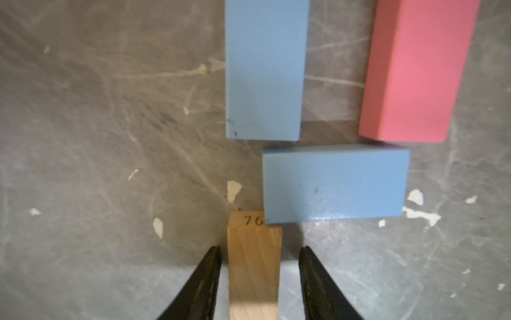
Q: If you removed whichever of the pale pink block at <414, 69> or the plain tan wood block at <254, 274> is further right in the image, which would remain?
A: The plain tan wood block
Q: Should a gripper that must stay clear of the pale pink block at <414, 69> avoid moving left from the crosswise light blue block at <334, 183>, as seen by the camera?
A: No
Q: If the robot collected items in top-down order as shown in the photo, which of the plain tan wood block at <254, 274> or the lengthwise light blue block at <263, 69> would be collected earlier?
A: The lengthwise light blue block
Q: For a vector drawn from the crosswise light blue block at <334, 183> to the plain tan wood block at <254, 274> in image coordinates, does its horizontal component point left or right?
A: Left
